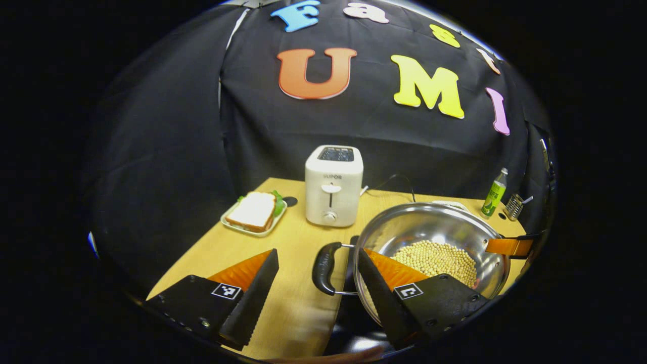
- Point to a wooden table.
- [298, 303]
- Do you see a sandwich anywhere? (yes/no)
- yes
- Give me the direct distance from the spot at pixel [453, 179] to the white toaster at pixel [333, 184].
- approximately 576 mm
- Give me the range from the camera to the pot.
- approximately 212 mm
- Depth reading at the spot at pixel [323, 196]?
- approximately 288 mm
